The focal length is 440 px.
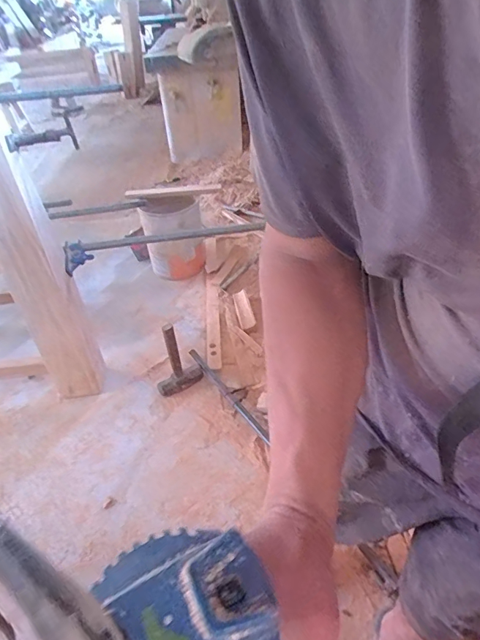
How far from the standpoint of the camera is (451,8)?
0.544 feet

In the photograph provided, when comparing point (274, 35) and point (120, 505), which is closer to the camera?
point (274, 35)

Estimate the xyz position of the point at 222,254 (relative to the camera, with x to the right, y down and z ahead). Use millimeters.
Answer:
(-95, -360, 2409)

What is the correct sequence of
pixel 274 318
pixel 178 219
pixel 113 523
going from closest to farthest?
pixel 274 318
pixel 113 523
pixel 178 219

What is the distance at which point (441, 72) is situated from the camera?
0.603 feet

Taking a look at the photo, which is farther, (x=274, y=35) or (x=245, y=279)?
(x=245, y=279)

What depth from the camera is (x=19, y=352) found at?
1.665 m

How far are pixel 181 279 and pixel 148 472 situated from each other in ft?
3.410

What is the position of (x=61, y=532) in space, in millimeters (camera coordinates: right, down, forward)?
(-494, 588, 1207)

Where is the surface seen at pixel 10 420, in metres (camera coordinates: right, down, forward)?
(-0.790, 0.345, 1.503)

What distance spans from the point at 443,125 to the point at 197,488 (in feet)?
4.160

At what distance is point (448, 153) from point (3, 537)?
0.233 meters

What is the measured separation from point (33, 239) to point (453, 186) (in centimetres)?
124.3

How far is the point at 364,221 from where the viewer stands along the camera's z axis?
27.8 centimetres

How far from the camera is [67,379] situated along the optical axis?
147.9 centimetres

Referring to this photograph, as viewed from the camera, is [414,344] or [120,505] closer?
[414,344]

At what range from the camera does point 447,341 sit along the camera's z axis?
30.7cm

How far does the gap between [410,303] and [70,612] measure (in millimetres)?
292

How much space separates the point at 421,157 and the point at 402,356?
19.2 cm

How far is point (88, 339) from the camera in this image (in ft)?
4.904

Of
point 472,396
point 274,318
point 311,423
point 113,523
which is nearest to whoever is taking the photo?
point 472,396

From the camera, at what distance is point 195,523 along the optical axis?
4.009ft

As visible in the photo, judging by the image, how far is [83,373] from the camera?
1.533m
